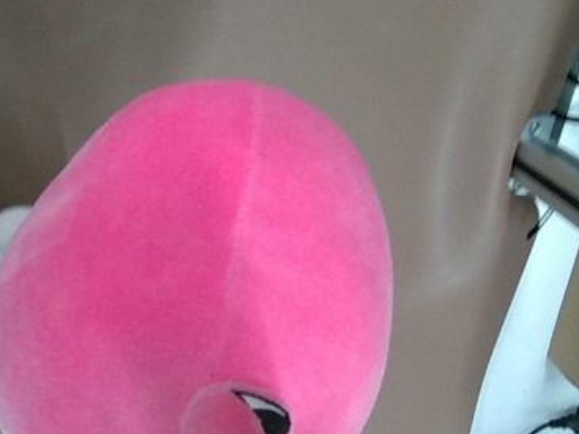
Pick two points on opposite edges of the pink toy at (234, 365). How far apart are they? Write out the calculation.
Physical size ≈ 12.1 cm
Edge pixels: (12, 246), (359, 432)
Apparent size = √((359 − 12)² + (432 − 246)²) = 394 px
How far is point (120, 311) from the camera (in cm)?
16.6
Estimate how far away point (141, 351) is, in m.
0.162
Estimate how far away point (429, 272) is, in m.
0.642
